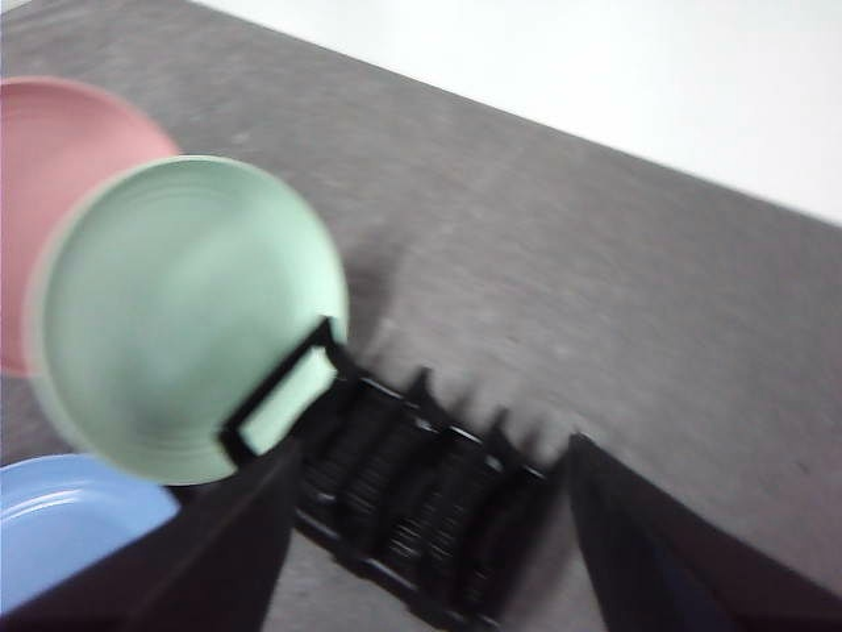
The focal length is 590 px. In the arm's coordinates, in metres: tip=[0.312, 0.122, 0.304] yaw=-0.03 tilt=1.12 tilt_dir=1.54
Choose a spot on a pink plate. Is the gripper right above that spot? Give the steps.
Pink plate: pixel (71, 134)
Spot straight below the gripper: below the image
Error right in the image: about -0.259 m
Error up in the image: about 0.320 m
Image right, in the arm's axes = (cos(yaw), sin(yaw)) = (cos(-0.03), sin(-0.03)) = (1.000, -0.030)
Image up, in the arm's axes = (-sin(yaw), cos(yaw)) = (0.030, 1.000)
Move = error right * image right + error up * image up = -0.259 * (1.000, -0.030) + 0.320 * (0.030, 1.000) = (-0.249, 0.328) m
New position = tip + move = (0.312, 0.122) + (-0.249, 0.328) = (0.063, 0.450) m
Distance to move = sqrt((-0.249)^2 + 0.328^2) = 0.412 m
Lined up (within 0.02 m)? 0.412 >= 0.02, so no
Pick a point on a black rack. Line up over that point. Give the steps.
Black rack: pixel (401, 479)
Spot straight below the gripper: below the image
Error right in the image: about -0.019 m
Error up in the image: about 0.118 m
Image right, in the arm's axes = (cos(yaw), sin(yaw)) = (cos(-0.03), sin(-0.03)) = (1.000, -0.030)
Image up, in the arm's axes = (-sin(yaw), cos(yaw)) = (0.030, 1.000)
Move = error right * image right + error up * image up = -0.019 * (1.000, -0.030) + 0.118 * (0.030, 1.000) = (-0.015, 0.119) m
New position = tip + move = (0.312, 0.122) + (-0.015, 0.119) = (0.297, 0.241) m
Distance to move = sqrt((-0.015)^2 + 0.119^2) = 0.120 m
Lined up before moving (within 0.02 m)? 0.120 >= 0.02, so no
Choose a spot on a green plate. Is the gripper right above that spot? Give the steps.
Green plate: pixel (194, 269)
Spot straight below the gripper: below the image
Error right in the image: about -0.153 m
Error up in the image: about 0.219 m
Image right, in the arm's axes = (cos(yaw), sin(yaw)) = (cos(-0.03), sin(-0.03)) = (1.000, -0.030)
Image up, in the arm's axes = (-sin(yaw), cos(yaw)) = (0.030, 1.000)
Move = error right * image right + error up * image up = -0.153 * (1.000, -0.030) + 0.219 * (0.030, 1.000) = (-0.146, 0.224) m
New position = tip + move = (0.312, 0.122) + (-0.146, 0.224) = (0.166, 0.346) m
Distance to move = sqrt((-0.146)^2 + 0.224^2) = 0.267 m
Lined up (within 0.02 m)? 0.267 >= 0.02, so no
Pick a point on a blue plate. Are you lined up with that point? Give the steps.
Blue plate: pixel (71, 510)
Spot straight below the gripper: below the image
Error right in the image: about -0.224 m
Error up in the image: about 0.102 m
Image right, in the arm's axes = (cos(yaw), sin(yaw)) = (cos(-0.03), sin(-0.03)) = (1.000, -0.030)
Image up, in the arm's axes = (-sin(yaw), cos(yaw)) = (0.030, 1.000)
Move = error right * image right + error up * image up = -0.224 * (1.000, -0.030) + 0.102 * (0.030, 1.000) = (-0.221, 0.109) m
New position = tip + move = (0.312, 0.122) + (-0.221, 0.109) = (0.091, 0.231) m
Distance to move = sqrt((-0.221)^2 + 0.109^2) = 0.246 m
Lined up (within 0.02 m)? 0.246 >= 0.02, so no
